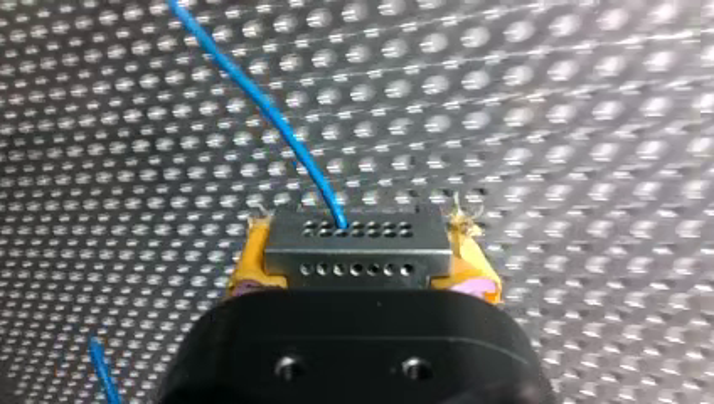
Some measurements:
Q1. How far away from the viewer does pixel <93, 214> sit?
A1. That's 38.1 centimeters.

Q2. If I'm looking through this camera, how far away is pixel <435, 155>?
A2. Approximately 27.5 centimeters.

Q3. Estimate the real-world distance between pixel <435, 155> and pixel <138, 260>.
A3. Around 24.0 centimeters, point to point.

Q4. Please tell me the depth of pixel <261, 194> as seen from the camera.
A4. Roughly 32.3 centimeters from the viewpoint.

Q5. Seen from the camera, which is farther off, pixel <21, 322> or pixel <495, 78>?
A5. Pixel <21, 322> is more distant.

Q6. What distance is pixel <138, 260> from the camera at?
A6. It's 38.0 centimeters away.

